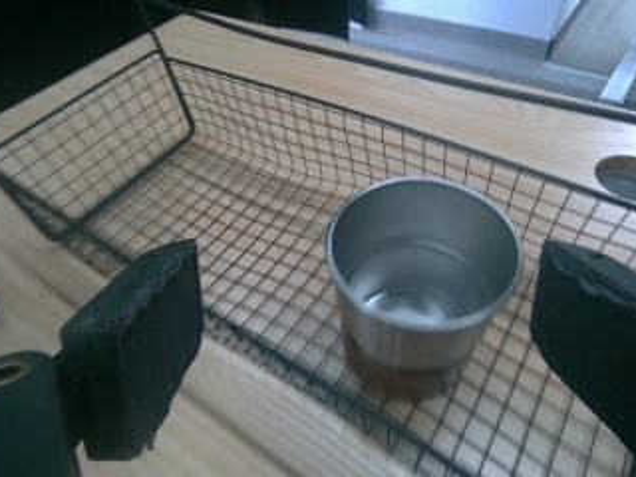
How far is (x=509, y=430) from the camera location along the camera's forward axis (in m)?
0.201

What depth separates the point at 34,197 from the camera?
0.779 ft

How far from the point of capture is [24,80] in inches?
41.72

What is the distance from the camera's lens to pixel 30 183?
370 millimetres

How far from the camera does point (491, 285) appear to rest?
19.8 cm

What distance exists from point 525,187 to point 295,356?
202mm

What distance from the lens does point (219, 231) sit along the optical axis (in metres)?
0.308

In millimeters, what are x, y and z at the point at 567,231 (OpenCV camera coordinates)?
(163, -5, 276)

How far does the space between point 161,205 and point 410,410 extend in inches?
9.13

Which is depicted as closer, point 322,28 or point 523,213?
point 523,213

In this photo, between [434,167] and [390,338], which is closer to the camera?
[390,338]

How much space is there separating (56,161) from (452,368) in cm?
37.2

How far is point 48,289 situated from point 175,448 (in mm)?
151

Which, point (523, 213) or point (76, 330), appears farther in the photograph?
point (523, 213)

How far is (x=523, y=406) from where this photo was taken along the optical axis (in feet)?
0.681

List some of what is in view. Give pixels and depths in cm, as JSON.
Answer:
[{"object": "steel cup", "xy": [424, 273], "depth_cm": 23.8}]

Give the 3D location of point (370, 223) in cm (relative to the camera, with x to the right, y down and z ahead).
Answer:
(2.7, -0.8, 21.8)

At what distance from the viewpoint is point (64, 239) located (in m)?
0.318
